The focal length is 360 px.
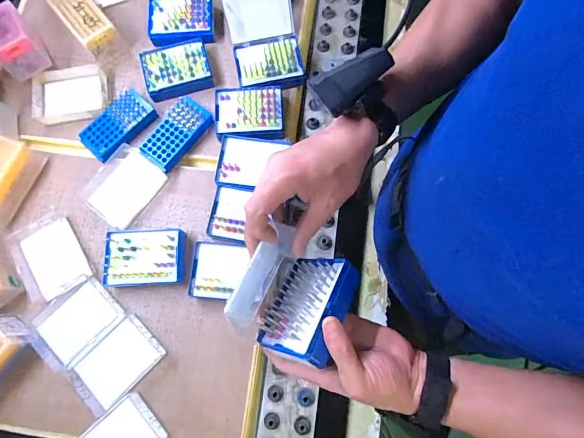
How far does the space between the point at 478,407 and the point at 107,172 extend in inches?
22.32

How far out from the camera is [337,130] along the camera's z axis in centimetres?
34.7

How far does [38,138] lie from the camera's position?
1.964 ft

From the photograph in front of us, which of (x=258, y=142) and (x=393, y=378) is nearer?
(x=393, y=378)

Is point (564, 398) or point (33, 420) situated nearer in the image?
point (564, 398)

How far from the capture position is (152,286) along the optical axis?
527mm

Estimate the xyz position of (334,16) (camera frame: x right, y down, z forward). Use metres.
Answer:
(0.075, -0.362, 0.650)

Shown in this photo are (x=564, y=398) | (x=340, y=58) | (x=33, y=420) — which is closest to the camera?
(x=564, y=398)

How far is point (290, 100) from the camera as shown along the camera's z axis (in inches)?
23.83

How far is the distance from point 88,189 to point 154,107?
167 millimetres

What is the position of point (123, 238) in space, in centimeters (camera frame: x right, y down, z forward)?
(-24.1, 2.8, 52.4)

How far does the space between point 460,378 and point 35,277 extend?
57.3 cm

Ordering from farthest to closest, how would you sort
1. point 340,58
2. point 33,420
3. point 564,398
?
point 340,58 > point 33,420 > point 564,398

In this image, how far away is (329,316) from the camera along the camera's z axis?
0.337m

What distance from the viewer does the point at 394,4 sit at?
72.8 centimetres

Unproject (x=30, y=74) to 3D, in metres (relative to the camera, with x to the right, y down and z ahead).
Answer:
(-0.419, -0.231, 0.586)

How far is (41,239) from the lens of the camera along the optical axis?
552mm

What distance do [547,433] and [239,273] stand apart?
0.369 metres

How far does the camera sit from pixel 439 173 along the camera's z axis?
312 mm

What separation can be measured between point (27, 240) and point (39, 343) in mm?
155

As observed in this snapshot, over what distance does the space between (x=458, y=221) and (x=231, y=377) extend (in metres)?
0.367

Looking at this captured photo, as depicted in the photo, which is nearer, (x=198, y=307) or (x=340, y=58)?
(x=198, y=307)

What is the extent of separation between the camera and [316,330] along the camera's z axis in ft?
1.119
